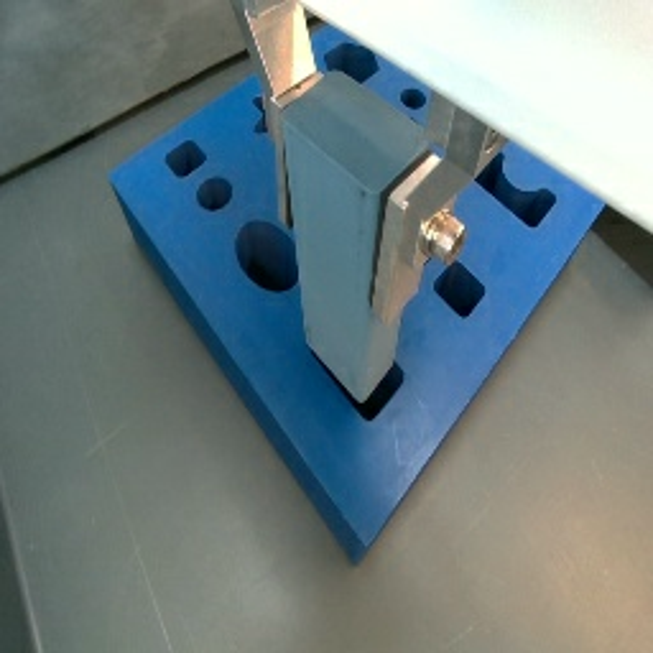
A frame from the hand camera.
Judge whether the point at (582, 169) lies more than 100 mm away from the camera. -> No
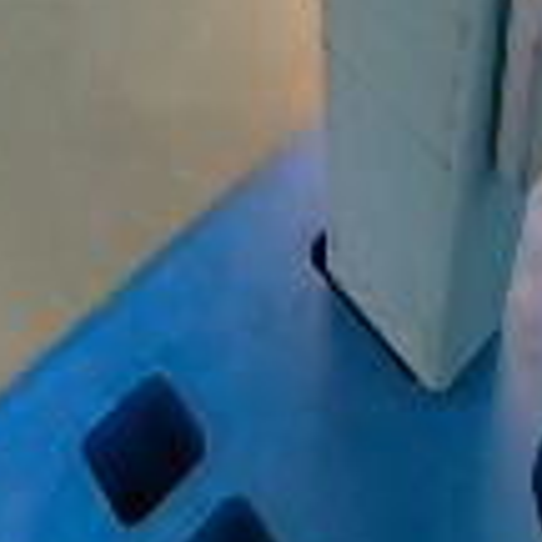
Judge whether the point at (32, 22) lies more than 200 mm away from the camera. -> Yes
